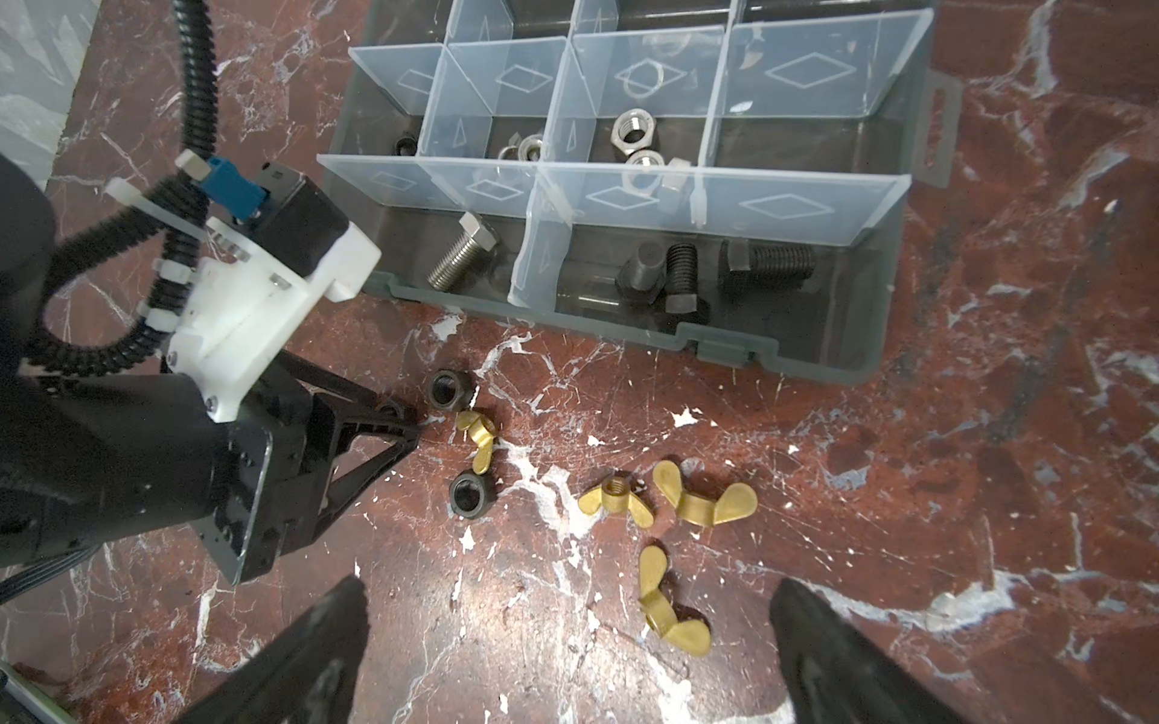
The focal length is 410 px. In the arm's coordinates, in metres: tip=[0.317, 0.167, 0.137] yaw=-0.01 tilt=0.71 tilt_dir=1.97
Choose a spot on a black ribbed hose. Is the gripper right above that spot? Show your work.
Black ribbed hose: pixel (183, 189)
Spot straight below the gripper: (638, 513)
Error right in the image: about -0.123 m
Error up in the image: about 0.111 m
Image right, in the arm's axes = (cos(yaw), sin(yaw)) = (cos(-0.01), sin(-0.01)) = (1.000, -0.010)
Image up, in the arm's axes = (-sin(yaw), cos(yaw)) = (0.010, 1.000)
Move = error right * image right + error up * image up = -0.123 * (1.000, -0.010) + 0.111 * (0.010, 1.000) = (-0.122, 0.112) m
Target = tip + move = (0.317, 0.167) + (-0.122, 0.112) = (0.195, 0.279) m
Distance to move = sqrt((-0.122)^2 + 0.112^2) = 0.166 m
Lined up (within 0.02 m)? 0.166 >= 0.02, so no
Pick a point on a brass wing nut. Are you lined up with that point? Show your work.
Brass wing nut: pixel (694, 506)
Spot straight below the gripper: (638, 513)
Error right in the image: about 0.028 m
Error up in the image: about 0.005 m
Image right, in the arm's axes = (cos(yaw), sin(yaw)) = (cos(-0.01), sin(-0.01)) = (1.000, -0.010)
Image up, in the arm's axes = (-sin(yaw), cos(yaw)) = (0.010, 1.000)
Move = error right * image right + error up * image up = 0.028 * (1.000, -0.010) + 0.005 * (0.010, 1.000) = (0.028, 0.005) m
Target = tip + move = (0.317, 0.167) + (0.028, 0.005) = (0.345, 0.172) m
Distance to move = sqrt(0.028^2 + 0.005^2) = 0.028 m
Lined up (within 0.02 m)? 0.028 >= 0.02, so no
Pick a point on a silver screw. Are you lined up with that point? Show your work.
Silver screw: pixel (477, 242)
Spot straight below the gripper: (638, 513)
Error right in the image: about -0.087 m
Error up in the image: about 0.143 m
Image right, in the arm's axes = (cos(yaw), sin(yaw)) = (cos(-0.01), sin(-0.01)) = (1.000, -0.010)
Image up, in the arm's axes = (-sin(yaw), cos(yaw)) = (0.010, 1.000)
Move = error right * image right + error up * image up = -0.087 * (1.000, -0.010) + 0.143 * (0.010, 1.000) = (-0.086, 0.144) m
Target = tip + move = (0.317, 0.167) + (-0.086, 0.144) = (0.231, 0.311) m
Distance to move = sqrt((-0.086)^2 + 0.144^2) = 0.168 m
Lined up (within 0.02 m)? 0.168 >= 0.02, so no
